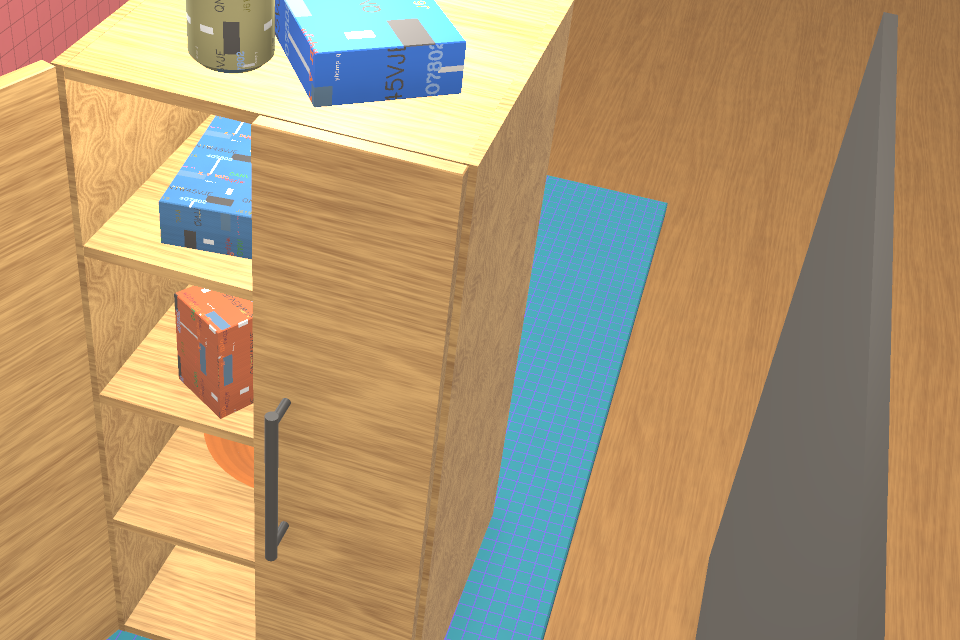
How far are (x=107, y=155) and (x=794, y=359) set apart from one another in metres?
1.132

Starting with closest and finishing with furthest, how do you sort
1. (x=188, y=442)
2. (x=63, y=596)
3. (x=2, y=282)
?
(x=2, y=282) → (x=63, y=596) → (x=188, y=442)

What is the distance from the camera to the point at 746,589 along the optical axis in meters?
1.730

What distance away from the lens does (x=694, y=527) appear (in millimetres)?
2593

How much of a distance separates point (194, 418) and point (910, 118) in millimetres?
3451

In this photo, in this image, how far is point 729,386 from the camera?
2.950 m

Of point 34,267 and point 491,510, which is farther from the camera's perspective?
point 491,510

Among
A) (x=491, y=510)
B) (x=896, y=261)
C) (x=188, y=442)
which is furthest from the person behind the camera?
(x=896, y=261)

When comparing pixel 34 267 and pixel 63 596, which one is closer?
pixel 34 267

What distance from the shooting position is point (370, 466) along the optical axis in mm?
1057

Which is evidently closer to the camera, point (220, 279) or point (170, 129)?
point (220, 279)

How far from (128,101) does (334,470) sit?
0.344 m

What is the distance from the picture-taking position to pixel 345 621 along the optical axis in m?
1.187

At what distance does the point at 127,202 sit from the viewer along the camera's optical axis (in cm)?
107.7

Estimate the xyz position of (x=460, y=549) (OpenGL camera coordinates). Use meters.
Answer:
(-0.020, -0.232, -1.302)

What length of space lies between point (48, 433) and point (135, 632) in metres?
0.319

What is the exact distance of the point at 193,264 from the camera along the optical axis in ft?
3.346

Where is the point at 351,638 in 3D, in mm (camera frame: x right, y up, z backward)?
(-120, -297, -1200)

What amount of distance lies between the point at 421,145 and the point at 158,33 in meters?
0.243

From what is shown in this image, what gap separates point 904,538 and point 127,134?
2.047 m

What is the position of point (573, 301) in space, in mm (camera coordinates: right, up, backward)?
(134, 27, -1845)

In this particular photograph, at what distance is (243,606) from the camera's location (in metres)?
1.353

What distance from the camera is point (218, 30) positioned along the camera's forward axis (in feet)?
3.000
